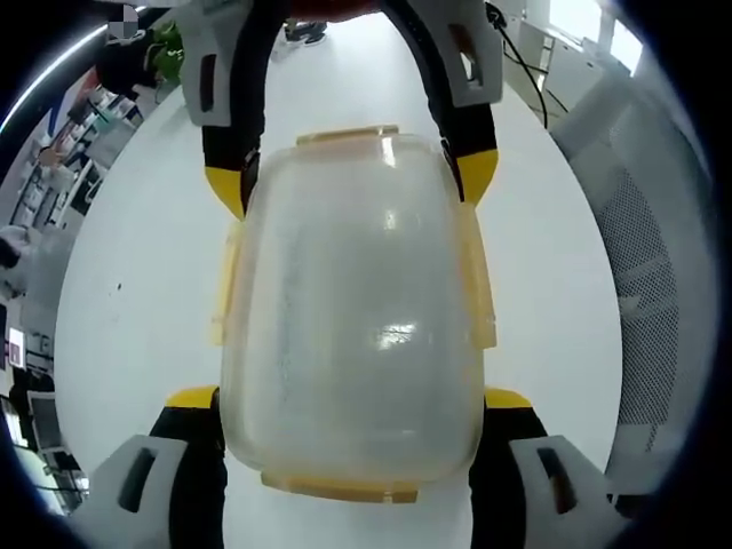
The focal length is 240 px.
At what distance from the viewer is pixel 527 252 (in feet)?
0.525

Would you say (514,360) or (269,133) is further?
(269,133)

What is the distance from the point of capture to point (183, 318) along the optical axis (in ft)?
0.612

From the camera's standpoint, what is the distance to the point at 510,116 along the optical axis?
21.9cm

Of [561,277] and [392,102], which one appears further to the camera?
[392,102]

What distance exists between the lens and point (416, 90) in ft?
0.835

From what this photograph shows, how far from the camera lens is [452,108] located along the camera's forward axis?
0.231 ft

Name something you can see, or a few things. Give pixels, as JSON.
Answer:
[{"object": "clear container", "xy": [355, 321]}]

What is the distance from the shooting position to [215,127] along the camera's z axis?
7.5 cm

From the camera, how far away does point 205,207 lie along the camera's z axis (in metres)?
0.232

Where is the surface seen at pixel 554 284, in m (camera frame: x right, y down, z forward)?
(0.153, 0.006, 0.147)

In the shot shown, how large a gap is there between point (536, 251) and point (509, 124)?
182mm

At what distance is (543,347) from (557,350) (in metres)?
0.015

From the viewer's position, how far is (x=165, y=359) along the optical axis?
17.5 centimetres

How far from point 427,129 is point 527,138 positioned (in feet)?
0.423

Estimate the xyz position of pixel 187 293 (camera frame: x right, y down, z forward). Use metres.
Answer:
(-0.173, 0.016, 0.195)

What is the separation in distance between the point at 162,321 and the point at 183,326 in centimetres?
4.0
